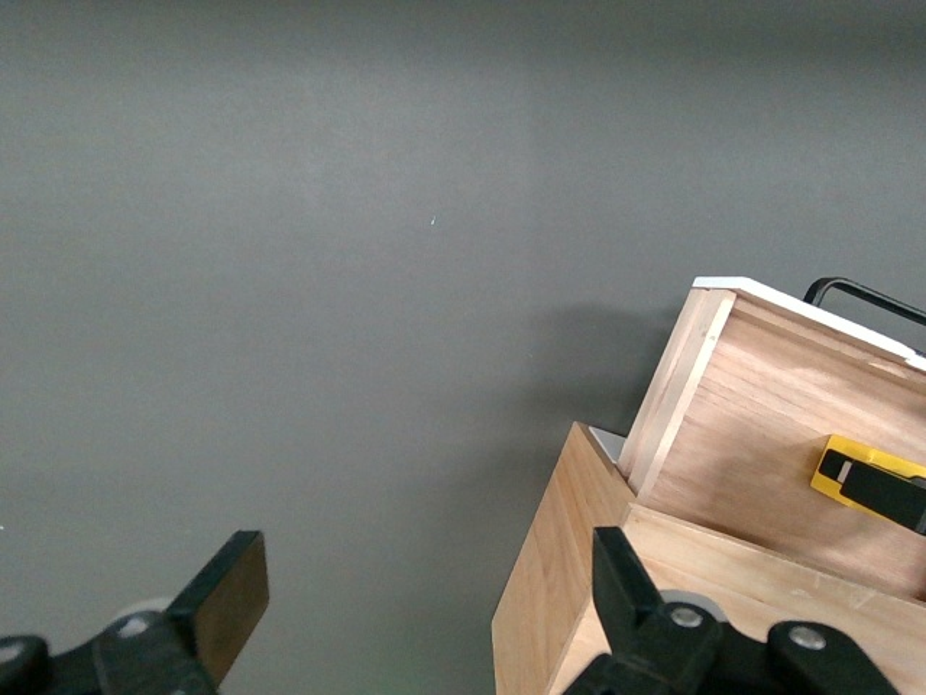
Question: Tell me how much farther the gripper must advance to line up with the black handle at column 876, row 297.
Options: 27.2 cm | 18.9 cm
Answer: 27.2 cm

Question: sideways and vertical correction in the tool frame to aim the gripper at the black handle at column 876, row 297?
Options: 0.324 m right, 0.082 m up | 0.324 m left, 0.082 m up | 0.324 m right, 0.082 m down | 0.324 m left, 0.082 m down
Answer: 0.324 m right, 0.082 m up

